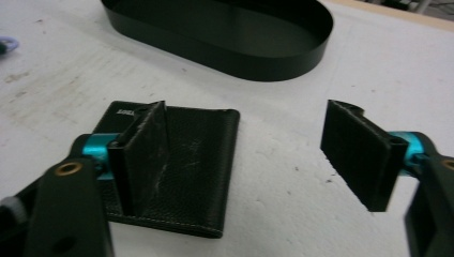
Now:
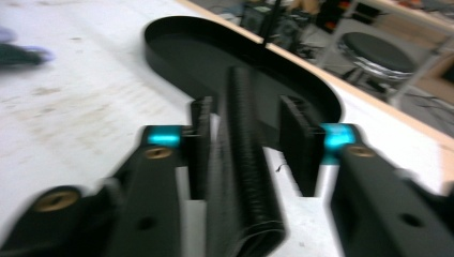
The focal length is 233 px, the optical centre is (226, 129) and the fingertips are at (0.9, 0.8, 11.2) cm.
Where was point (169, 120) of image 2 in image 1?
[142, 77]
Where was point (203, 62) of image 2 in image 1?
[175, 12]
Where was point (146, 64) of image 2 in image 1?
[113, 29]
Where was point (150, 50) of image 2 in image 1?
[114, 14]
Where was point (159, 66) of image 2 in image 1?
[123, 26]
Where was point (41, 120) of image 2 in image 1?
[15, 104]
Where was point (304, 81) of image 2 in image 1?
[288, 4]
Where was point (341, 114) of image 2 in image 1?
[331, 29]
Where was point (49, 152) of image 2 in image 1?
[27, 132]
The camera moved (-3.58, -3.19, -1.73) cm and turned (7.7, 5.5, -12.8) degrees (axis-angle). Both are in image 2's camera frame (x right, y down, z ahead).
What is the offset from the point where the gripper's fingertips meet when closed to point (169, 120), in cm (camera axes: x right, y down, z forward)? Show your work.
Match in image 1: (142, 77)
Lens distortion: small
Corrected for the turn = (142, 77) rotated by (-7.7, -5.5, 12.8) degrees = (129, 88)
Disparity in x = 129 − 169 = -40 px
Pixels from centre = 129 − 226 = -97 px
Depth = (focal length × move right − pixels from centre × move ahead) / disparity = (233 × (-3.58) − (-97) × (-1.73)) / (-40) = (-834.14 − 167.81) / (-40) = -1001.95 / (-40) = 25.0 cm
Right of the camera = (x − centre x) × depth / focal length = (169 − 226) × 25.0 / 233 = -6.1 cm
Down from the camera = (y − centre y) × depth / focal length = (120 − 129) × 25.0 / 233 = -1.0 cm
Offset = (right, down, depth) − fingertips = (-6.1, -1.0, 25.0) − (0.9, 0.8, 11.2) = (-7.0, -1.8, 13.8) cm
Between the fingers? no
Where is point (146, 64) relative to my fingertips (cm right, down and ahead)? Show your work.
Match in image 1: (113, 29)
Lens distortion: small
Corrected for the turn = (113, 29) rotated by (-7.7, -5.5, 12.8) degrees = (113, 36)
Disparity in x = 113 − 146 = -33 px
Pixels from centre = 113 − 226 = -113 px
Depth = (focal length × move right − pixels from centre × move ahead) / disparity = (233 × (-3.58) − (-113) × (-1.73)) / (-33) = (-834.14 − 195.49) / (-33) = -1029.63 / (-33) = 31.2 cm
Right of the camera = (x − centre x) × depth / focal length = (146 − 226) × 31.2 / 233 = -10.7 cm
Down from the camera = (y − centre y) × depth / focal length = (64 − 129) × 31.2 / 233 = -8.7 cm
Offset = (right, down, depth) − fingertips = (-10.7, -8.7, 31.2) − (0.9, 0.8, 11.2) = (-11.6, -9.5, 20.0) cm
Between the fingers? no
